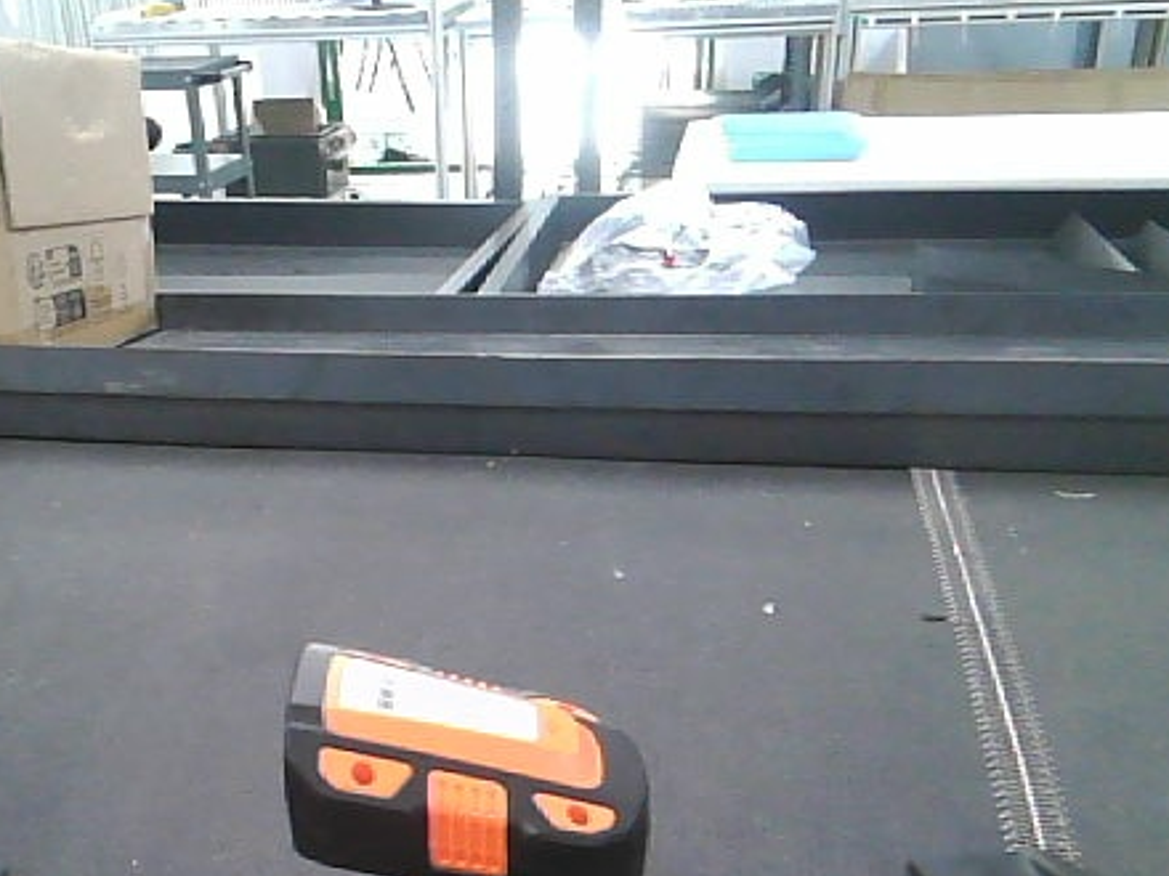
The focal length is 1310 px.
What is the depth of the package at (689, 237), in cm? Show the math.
Actual size ≈ 28.9 cm
Edge pixels: (580, 237), (806, 237)
Size in the image = 806 - 580 = 226 px
Distance = focal length × actual size / size in the image = 1310 × 28.9 / 226 = 167.5 cm
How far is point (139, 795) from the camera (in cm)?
63.2
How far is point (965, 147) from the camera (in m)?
2.210
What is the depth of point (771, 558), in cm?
80.5
